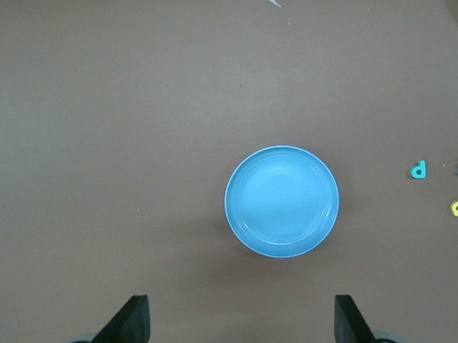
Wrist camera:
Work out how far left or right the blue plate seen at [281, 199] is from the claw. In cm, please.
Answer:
right: 4.2 cm
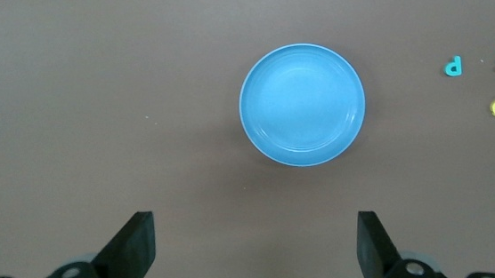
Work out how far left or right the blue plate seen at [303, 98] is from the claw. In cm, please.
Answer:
right: 4.9 cm
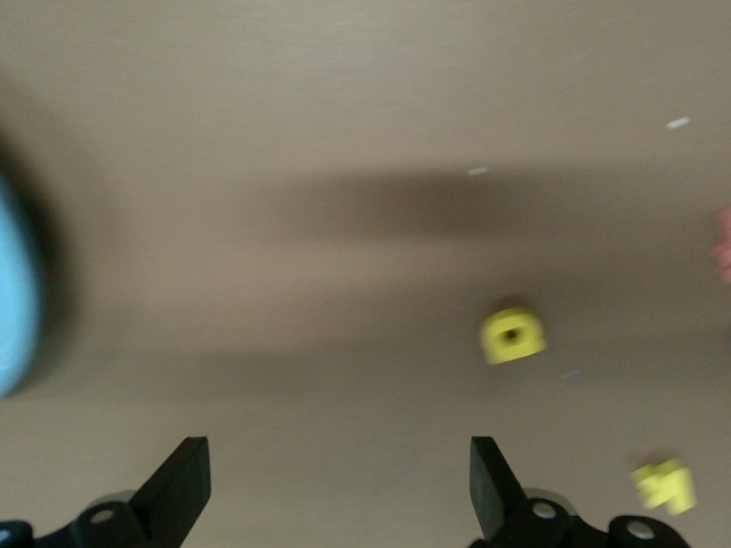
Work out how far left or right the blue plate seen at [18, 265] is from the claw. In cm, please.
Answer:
left: 14.9 cm
